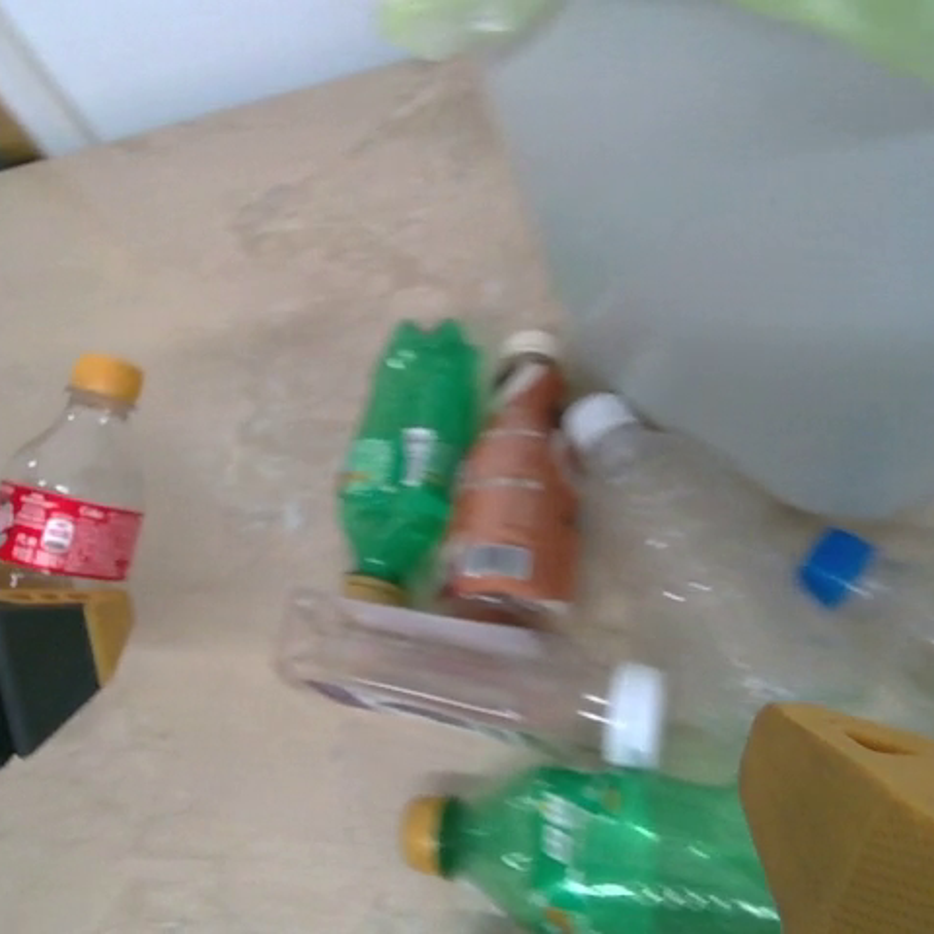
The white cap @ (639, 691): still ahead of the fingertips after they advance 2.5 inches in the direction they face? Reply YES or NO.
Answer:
YES
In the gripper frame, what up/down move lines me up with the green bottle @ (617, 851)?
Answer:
6.4 inches down
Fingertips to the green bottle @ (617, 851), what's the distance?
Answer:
8.4 inches
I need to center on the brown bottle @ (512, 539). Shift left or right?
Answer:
Right
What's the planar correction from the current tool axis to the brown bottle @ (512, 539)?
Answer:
2.5 inches right, 4.0 inches down
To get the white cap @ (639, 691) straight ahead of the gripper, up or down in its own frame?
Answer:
Down
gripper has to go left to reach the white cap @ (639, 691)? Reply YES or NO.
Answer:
NO
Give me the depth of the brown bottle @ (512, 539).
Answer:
12.6 inches
